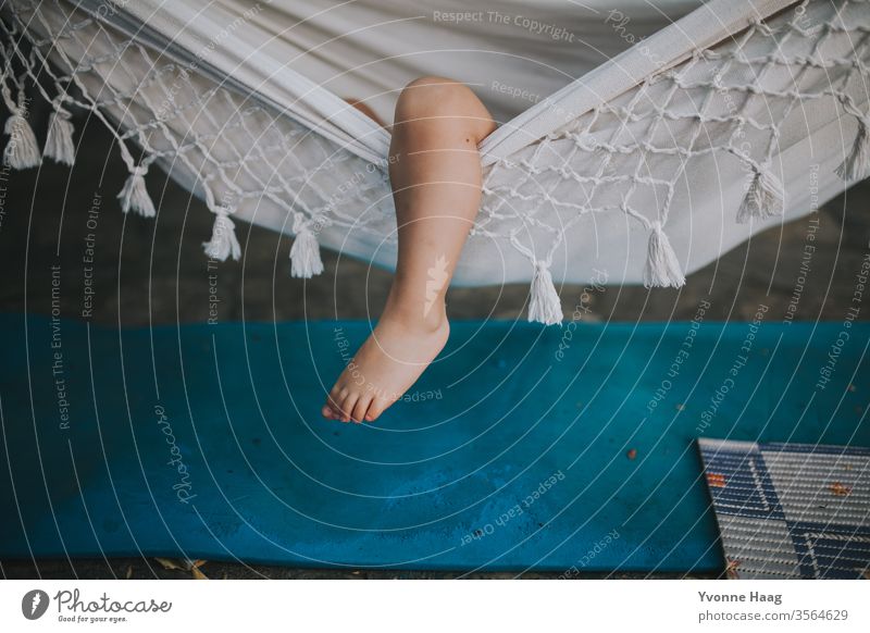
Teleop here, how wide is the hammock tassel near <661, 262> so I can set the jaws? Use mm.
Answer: About 33 mm across.
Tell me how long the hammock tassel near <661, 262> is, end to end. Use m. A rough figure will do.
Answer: Roughly 0.07 m at its longest.
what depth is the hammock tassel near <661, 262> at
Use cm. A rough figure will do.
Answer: About 93 cm from the camera.
